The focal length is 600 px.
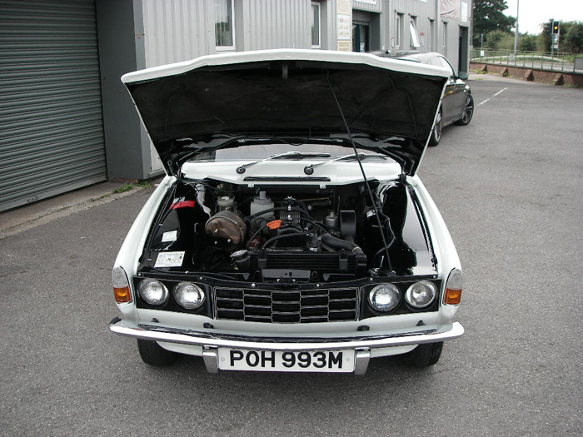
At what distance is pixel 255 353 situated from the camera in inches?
125

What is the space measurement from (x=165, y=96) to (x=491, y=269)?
3.35 metres

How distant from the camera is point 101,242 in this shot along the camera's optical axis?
20.5 feet

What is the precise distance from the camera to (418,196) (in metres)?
4.05

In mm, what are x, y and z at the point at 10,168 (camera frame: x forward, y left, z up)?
(7328, 3445, 612)

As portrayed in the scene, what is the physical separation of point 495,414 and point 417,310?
0.72 m

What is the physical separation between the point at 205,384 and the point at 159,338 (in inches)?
23.5

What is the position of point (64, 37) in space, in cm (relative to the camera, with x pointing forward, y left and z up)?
(796, 302, 241)

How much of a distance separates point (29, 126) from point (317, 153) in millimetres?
4701

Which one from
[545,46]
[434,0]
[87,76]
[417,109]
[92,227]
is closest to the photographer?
[417,109]

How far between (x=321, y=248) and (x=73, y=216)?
14.7 feet

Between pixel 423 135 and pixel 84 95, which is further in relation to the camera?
pixel 84 95

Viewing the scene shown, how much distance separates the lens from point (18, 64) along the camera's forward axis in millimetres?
7352

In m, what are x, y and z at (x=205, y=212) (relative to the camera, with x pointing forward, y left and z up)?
(4.27, 0.62, 0.04)

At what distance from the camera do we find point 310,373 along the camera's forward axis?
12.2 feet

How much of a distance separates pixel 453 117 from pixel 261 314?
1078 cm

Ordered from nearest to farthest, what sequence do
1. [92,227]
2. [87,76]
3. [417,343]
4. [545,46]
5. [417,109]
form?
[417,343]
[417,109]
[92,227]
[87,76]
[545,46]

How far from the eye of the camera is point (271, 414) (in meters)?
3.31

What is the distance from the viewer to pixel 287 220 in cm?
386

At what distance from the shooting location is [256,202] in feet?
13.6

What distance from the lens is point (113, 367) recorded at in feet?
12.5

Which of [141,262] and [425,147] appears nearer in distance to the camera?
[141,262]

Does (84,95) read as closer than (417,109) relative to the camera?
No
